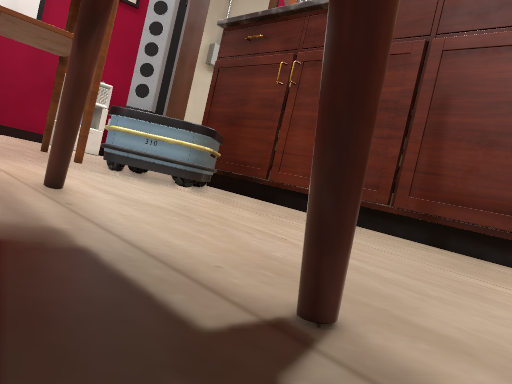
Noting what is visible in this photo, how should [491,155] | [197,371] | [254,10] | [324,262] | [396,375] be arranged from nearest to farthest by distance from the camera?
[197,371]
[396,375]
[324,262]
[491,155]
[254,10]

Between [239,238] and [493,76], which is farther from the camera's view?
[493,76]

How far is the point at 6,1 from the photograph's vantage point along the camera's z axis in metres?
3.384

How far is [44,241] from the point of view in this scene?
33.5cm

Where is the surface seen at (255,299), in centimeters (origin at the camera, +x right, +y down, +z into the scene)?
(0.0, 7.5, 30.6)

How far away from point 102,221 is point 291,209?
1421 mm

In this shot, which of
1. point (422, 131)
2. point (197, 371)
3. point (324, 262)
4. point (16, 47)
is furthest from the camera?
point (16, 47)

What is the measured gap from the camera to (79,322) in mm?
199

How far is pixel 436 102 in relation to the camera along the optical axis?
1420mm

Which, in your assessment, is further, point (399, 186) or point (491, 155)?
point (399, 186)

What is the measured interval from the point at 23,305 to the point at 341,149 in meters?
0.193

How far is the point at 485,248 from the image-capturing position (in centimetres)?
133.4

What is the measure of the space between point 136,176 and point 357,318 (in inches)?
58.45

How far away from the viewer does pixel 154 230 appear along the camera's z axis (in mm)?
504

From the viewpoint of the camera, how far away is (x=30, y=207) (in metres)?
0.471

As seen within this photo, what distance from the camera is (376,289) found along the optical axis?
449 mm

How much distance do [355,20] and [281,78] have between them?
1748 mm

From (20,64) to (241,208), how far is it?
3.175m

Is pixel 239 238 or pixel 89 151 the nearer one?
pixel 239 238

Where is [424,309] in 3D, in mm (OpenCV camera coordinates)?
(156, 109, 402)

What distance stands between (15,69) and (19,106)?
0.294 meters

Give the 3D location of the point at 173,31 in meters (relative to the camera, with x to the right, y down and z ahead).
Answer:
(-0.336, -0.654, 1.776)

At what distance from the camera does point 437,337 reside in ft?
1.031
